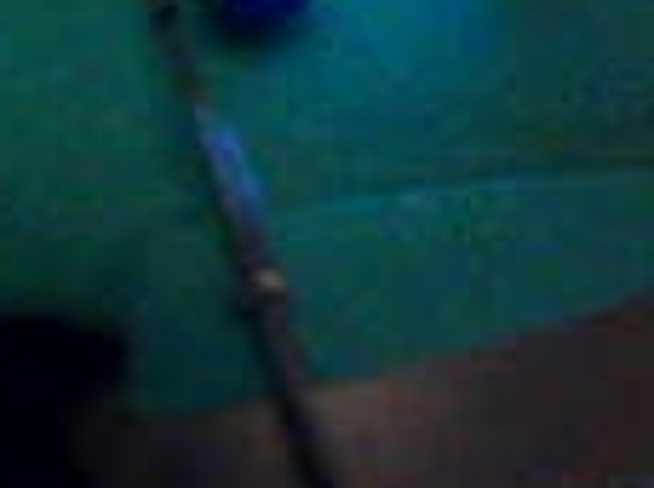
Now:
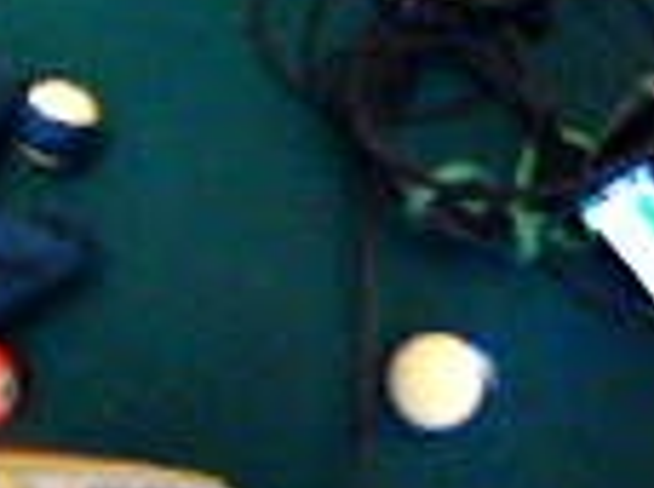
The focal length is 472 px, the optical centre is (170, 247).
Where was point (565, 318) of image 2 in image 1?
out of view
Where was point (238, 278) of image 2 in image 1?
out of view
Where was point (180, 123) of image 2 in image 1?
out of view
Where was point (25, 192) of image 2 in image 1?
out of view
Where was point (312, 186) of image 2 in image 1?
out of view
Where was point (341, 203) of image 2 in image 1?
out of view
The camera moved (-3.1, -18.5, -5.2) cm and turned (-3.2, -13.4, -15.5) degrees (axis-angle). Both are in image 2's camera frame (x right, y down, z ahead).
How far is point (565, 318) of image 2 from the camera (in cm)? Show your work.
Match in image 1: out of view, so can't triangulate
Estimated depth ≈ 22.3 cm
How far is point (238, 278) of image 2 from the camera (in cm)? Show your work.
Match in image 1: out of view, so can't triangulate
Estimated depth ≈ 27.8 cm
